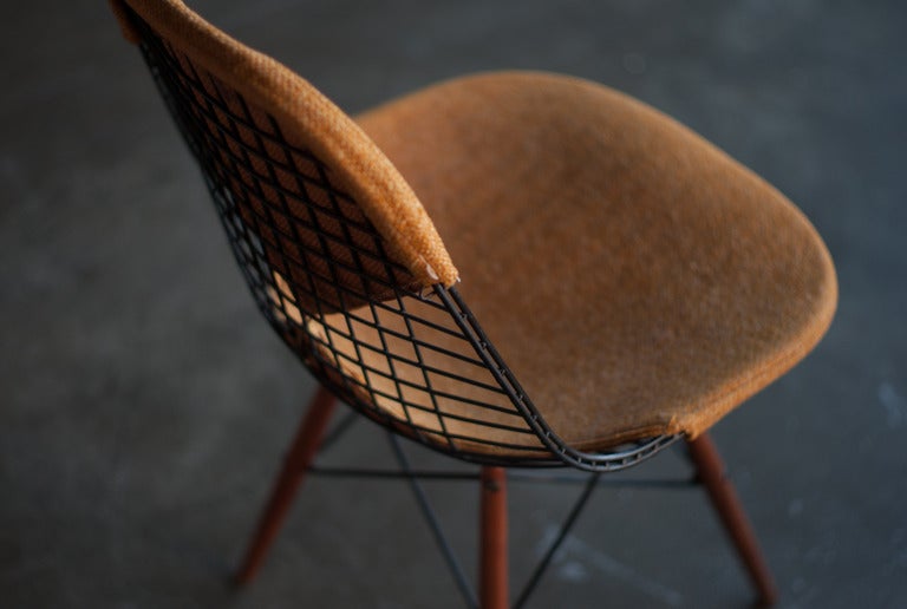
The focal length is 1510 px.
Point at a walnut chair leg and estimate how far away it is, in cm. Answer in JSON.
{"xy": [288, 480], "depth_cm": 147.3}
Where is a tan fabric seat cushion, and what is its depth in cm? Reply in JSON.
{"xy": [611, 250], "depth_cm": 129.5}
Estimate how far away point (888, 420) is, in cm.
175.0
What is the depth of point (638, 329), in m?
1.245
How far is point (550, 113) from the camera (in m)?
1.368
